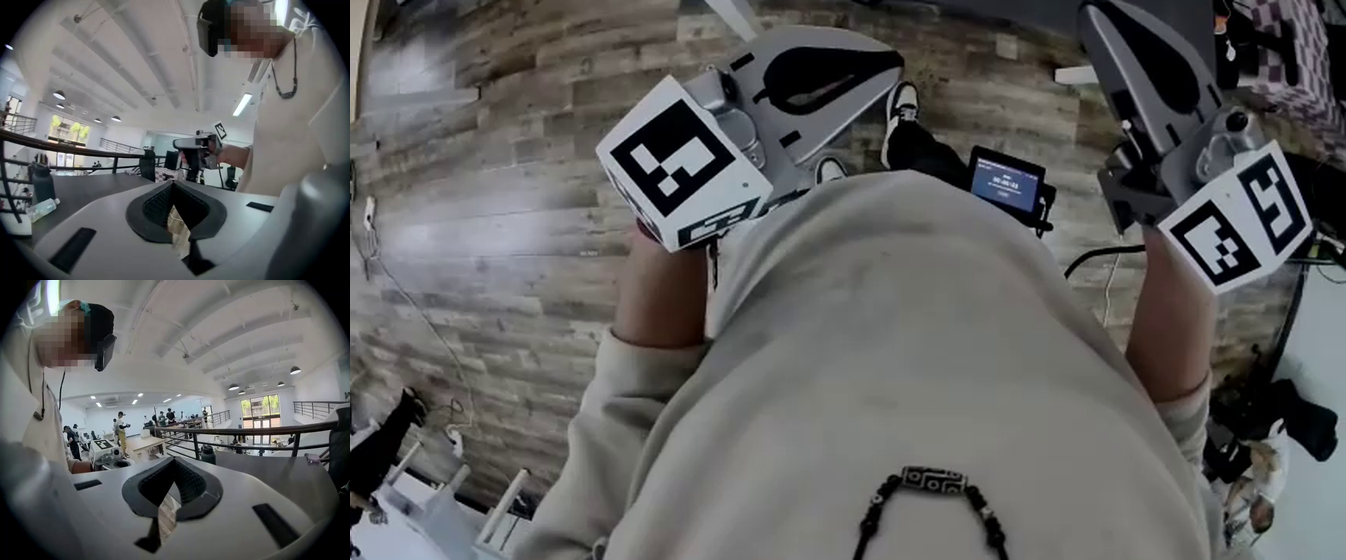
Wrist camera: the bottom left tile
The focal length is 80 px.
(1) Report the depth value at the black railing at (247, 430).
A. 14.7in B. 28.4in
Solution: B
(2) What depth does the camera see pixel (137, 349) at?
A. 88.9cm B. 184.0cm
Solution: B
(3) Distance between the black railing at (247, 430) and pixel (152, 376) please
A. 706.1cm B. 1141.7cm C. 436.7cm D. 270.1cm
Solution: D
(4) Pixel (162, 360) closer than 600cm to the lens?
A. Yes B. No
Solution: A
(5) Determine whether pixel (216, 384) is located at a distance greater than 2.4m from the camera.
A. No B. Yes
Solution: B
